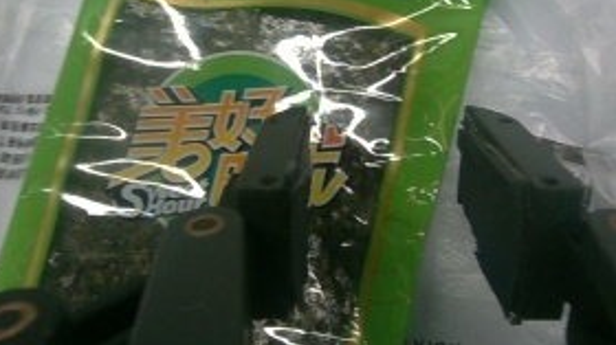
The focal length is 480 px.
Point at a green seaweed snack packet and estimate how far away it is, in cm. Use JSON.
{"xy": [240, 25], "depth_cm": 12.6}
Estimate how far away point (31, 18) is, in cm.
15.7
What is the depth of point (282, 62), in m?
0.124
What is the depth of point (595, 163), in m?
0.118
